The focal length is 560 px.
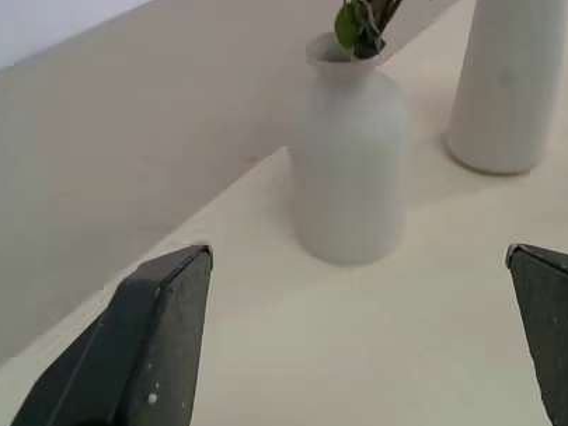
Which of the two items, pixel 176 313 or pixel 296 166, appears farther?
pixel 296 166

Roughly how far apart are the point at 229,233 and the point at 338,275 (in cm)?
8.8

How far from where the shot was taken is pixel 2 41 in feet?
2.117

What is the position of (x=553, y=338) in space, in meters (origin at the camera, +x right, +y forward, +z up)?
(0.043, 0.086, -0.020)

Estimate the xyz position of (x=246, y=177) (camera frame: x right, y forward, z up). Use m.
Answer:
(-0.030, 0.446, 0.028)

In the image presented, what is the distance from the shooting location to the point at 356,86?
30.0 cm

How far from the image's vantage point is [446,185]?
16.36 inches

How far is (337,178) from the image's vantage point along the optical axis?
1.060 feet

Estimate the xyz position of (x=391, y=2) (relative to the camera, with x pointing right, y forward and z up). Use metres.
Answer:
(0.055, 0.283, 0.108)

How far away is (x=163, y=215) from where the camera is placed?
42.8cm

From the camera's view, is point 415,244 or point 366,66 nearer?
point 366,66

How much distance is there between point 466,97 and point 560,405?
1.148ft

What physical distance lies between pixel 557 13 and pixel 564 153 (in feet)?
0.405

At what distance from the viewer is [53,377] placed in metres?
0.066

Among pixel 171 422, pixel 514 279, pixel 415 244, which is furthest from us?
pixel 415 244

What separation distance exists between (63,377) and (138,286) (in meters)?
0.017

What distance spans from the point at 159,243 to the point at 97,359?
0.343 metres

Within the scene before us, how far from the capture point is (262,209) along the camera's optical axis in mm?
415

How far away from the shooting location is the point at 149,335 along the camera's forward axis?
0.224 ft

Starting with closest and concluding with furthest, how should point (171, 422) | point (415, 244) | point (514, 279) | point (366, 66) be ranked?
point (171, 422)
point (514, 279)
point (366, 66)
point (415, 244)

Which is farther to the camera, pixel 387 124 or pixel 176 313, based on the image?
pixel 387 124

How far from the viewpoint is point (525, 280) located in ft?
0.315

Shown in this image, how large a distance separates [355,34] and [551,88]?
0.177 m
